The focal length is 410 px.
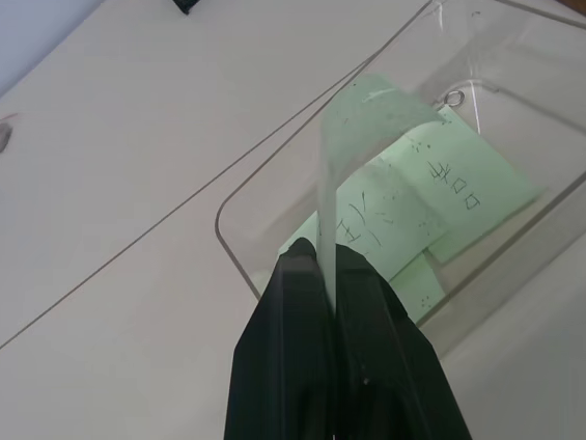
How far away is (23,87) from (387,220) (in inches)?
19.05

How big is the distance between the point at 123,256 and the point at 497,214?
217 mm

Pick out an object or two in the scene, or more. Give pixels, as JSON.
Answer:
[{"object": "green note", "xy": [366, 140]}]

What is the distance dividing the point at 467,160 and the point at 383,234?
4.6cm

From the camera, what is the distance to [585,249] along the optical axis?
0.461ft

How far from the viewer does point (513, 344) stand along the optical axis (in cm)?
14.3

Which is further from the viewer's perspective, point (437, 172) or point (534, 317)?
point (437, 172)

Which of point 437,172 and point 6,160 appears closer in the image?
point 437,172

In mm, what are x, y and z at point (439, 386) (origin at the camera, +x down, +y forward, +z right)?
(25, 61, 22)

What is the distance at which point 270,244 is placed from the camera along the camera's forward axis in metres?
0.205

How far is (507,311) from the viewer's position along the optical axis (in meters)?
0.147

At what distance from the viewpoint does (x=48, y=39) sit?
0.437 meters

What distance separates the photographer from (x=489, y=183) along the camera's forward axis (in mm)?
165

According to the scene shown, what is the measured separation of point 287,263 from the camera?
0.258 feet

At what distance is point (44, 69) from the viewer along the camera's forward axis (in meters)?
0.465

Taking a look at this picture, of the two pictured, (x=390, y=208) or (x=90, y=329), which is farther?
(x=90, y=329)

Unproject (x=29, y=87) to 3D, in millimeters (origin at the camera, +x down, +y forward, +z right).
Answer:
(-154, 464, -307)

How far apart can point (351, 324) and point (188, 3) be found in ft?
1.257
